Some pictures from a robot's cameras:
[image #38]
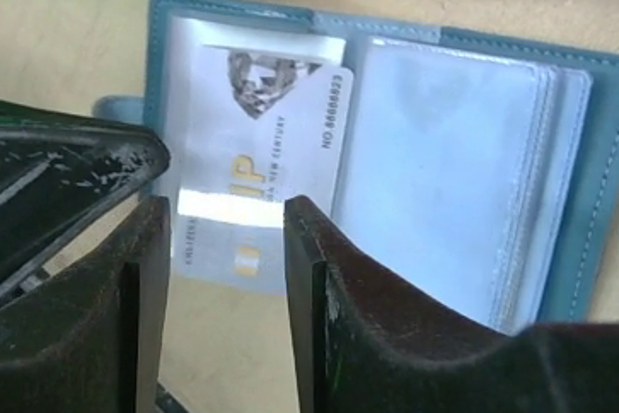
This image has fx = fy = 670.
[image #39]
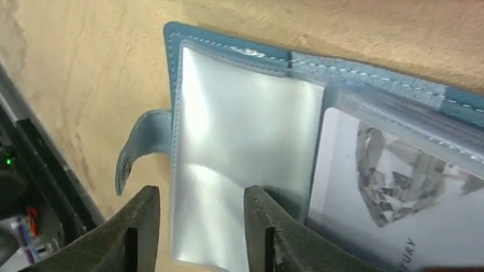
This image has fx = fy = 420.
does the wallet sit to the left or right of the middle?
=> right
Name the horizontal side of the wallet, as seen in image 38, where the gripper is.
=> left
